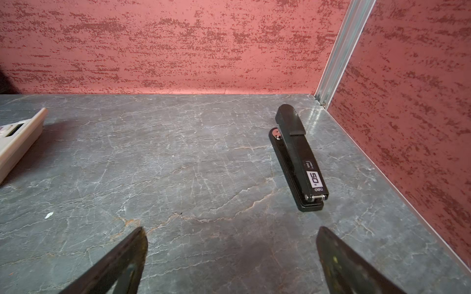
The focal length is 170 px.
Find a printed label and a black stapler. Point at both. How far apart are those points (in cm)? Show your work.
Printed label: pixel (313, 175), depth: about 20.1 cm
Black stapler: pixel (293, 151), depth: about 22.4 cm
Difference across the image: about 3.0 cm
Depth difference = 22.4 - 20.1 = 2.3 cm
Straight-line distance = sqrt(difference across the image^2 + depth difference^2) = sqrt(3.0^2 + 2.3^2) = 3.8 cm
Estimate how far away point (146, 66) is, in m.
0.39
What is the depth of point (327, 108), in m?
0.47
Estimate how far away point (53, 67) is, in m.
0.38
